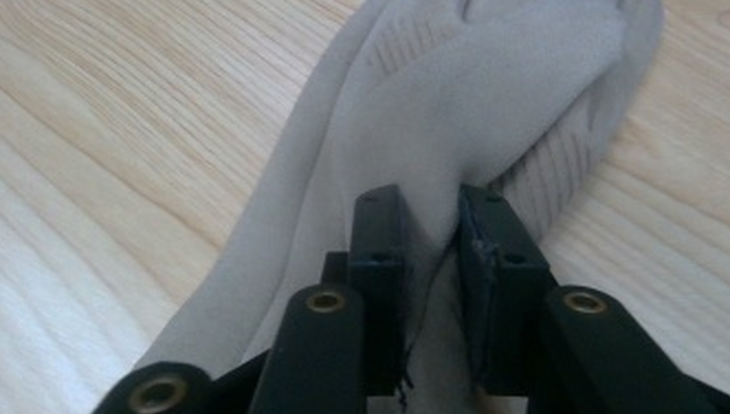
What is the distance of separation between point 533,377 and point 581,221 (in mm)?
51

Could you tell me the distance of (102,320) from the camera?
0.11 metres

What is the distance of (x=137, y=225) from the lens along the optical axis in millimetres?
121

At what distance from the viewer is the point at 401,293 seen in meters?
0.07

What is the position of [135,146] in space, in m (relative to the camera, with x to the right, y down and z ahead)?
(-0.062, -0.016, 0.130)

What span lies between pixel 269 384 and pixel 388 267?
0.083 ft

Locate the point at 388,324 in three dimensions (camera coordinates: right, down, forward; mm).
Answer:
(4, 18, 74)

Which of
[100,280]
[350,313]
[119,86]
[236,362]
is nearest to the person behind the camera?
[350,313]

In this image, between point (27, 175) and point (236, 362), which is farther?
point (27, 175)

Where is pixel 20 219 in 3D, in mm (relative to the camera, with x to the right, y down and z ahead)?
(-87, 3, 122)

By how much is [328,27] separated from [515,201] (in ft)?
0.26

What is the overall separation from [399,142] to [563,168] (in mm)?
36

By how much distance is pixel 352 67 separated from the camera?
0.12 meters

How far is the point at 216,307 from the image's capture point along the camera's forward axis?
0.311 ft

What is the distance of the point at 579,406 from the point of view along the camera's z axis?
5.7 centimetres

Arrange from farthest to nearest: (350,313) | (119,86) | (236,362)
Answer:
1. (119,86)
2. (236,362)
3. (350,313)

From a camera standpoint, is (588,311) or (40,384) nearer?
(588,311)

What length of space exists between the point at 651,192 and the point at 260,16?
12.1cm

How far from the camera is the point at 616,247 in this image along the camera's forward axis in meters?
0.11

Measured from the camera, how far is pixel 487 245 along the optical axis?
7.8 cm

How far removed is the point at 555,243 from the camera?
11.2cm

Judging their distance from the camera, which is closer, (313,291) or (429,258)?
(313,291)
